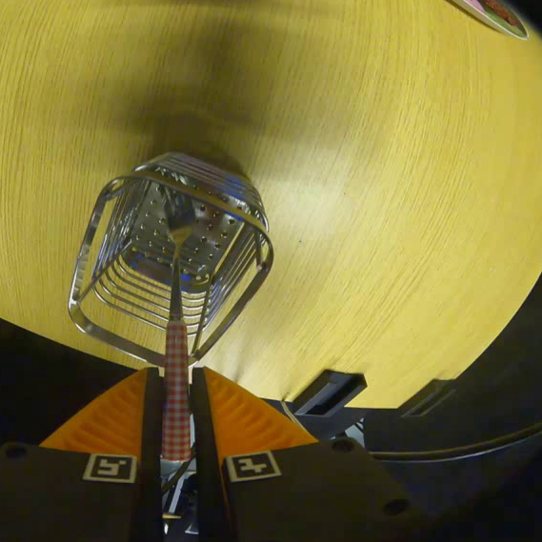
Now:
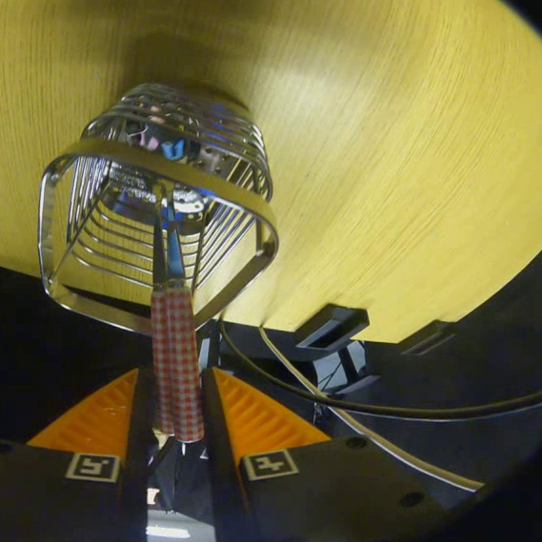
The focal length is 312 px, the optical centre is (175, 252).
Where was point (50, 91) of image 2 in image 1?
[91, 156]
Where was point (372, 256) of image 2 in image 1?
[364, 316]
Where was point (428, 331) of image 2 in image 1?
[426, 391]
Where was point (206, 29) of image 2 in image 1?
[221, 112]
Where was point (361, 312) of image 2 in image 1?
[358, 377]
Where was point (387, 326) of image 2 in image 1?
[385, 389]
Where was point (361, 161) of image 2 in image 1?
[345, 223]
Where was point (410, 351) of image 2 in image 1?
[409, 413]
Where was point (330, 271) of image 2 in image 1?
[325, 335]
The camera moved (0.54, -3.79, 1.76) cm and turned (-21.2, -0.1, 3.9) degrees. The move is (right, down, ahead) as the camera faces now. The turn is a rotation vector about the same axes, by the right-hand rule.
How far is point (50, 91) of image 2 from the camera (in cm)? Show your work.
Same point in image 1: (91, 156)
Lens distortion: too large to triangulate
Estimated depth ≈ 15.1 cm
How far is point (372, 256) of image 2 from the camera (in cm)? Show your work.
Same point in image 1: (364, 316)
Lens distortion: too large to triangulate
Estimated depth ≈ 21.0 cm
